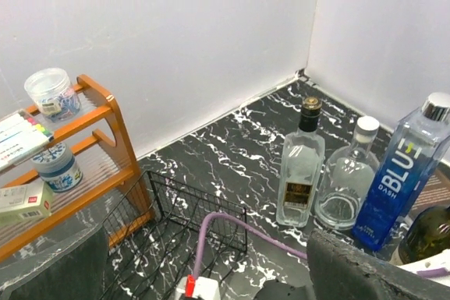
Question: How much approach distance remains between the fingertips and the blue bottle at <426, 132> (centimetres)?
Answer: about 25.3 centimetres

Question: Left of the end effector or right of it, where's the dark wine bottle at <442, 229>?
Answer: right

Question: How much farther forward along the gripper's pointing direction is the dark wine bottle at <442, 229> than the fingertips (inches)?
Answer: about 5.8 inches

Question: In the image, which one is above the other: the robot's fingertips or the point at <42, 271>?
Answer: the robot's fingertips

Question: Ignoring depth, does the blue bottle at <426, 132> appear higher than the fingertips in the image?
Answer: yes

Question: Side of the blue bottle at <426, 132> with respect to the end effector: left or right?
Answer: right

